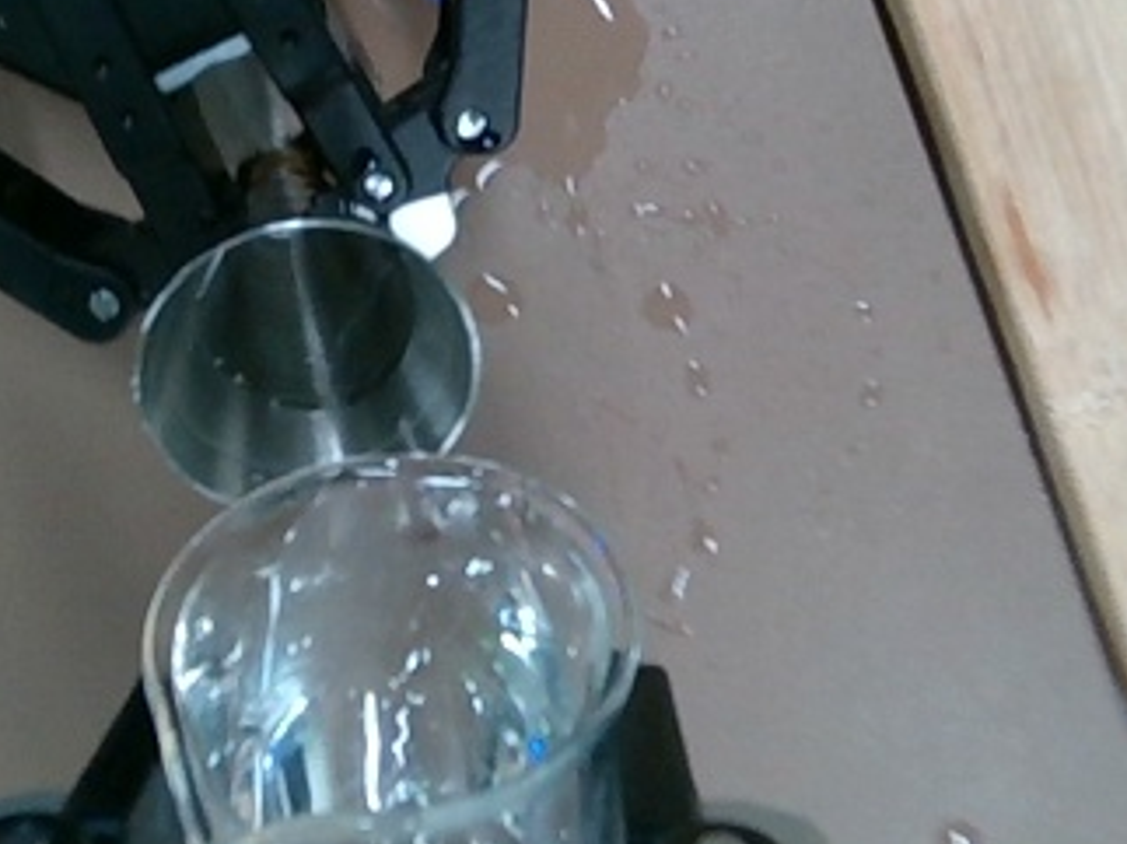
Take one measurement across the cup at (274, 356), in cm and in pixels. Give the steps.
Actual size: about 4.7 cm
Endpoints: (133, 390), (467, 310)
Size in the image = sqrt((467 - 133)^2 + (390 - 310)^2) = 343 px
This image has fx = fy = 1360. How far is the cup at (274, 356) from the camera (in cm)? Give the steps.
Distance = focal length * actual size / size in the image = 1360 * 4.7 / 343 = 18.6 cm
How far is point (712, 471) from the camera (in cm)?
31.9
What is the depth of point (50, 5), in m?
0.180
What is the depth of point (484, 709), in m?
0.152
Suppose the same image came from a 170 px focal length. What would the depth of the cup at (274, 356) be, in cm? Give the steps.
Distance = focal length * actual size / size in the image = 170 * 4.7 / 343 = 2.3 cm
